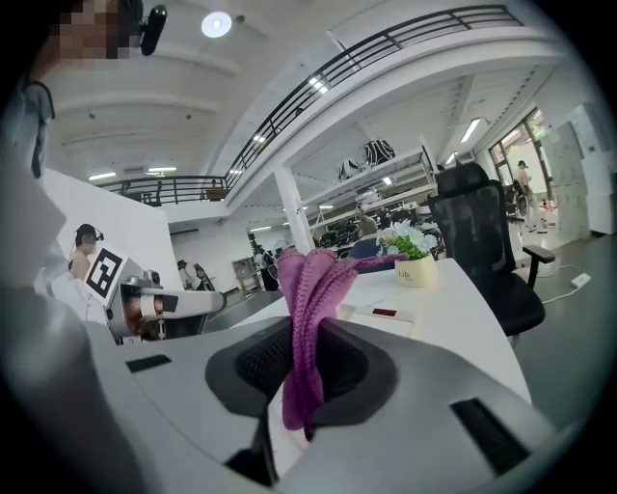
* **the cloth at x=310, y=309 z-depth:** 9.3 centimetres.
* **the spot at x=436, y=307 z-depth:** 23.3 centimetres.
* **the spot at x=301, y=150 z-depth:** 207.1 centimetres.
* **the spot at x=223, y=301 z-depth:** 16.8 centimetres.
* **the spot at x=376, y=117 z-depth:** 179.3 centimetres.
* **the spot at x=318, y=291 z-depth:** 9.6 centimetres.
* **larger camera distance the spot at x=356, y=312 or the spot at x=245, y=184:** The spot at x=245, y=184.
